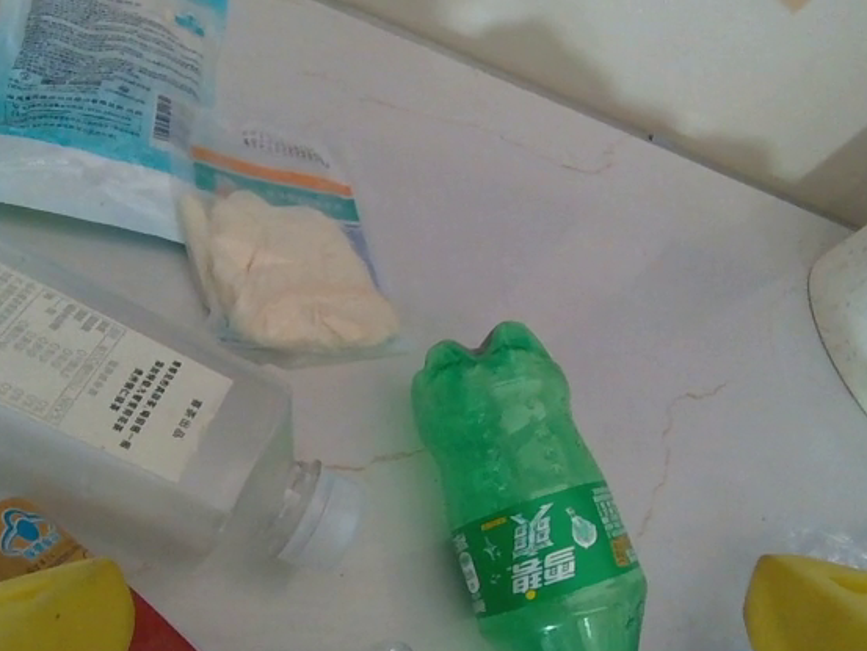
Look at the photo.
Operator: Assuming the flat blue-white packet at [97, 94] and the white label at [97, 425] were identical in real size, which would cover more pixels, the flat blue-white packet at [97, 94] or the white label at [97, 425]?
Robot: the white label
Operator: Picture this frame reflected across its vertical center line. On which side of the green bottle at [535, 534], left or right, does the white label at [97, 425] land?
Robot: right
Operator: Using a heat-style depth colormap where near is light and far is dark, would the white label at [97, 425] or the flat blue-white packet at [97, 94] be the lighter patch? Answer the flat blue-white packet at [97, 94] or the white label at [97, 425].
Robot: the white label
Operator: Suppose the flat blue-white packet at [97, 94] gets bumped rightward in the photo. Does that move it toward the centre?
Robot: yes
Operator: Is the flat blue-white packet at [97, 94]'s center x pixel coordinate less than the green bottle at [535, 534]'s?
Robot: yes
